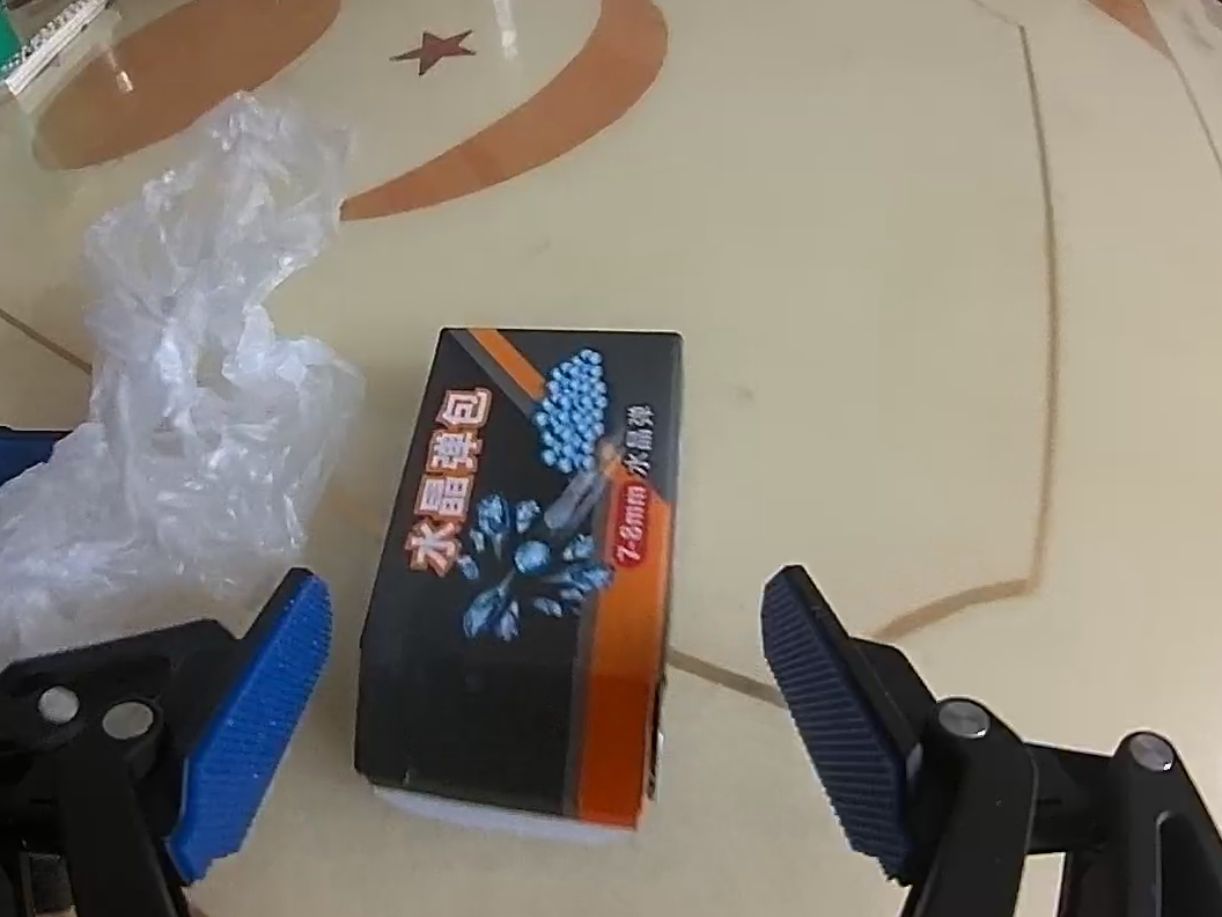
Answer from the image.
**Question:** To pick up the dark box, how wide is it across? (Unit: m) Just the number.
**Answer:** 0.050

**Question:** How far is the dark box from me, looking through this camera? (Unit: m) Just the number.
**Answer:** 0.111

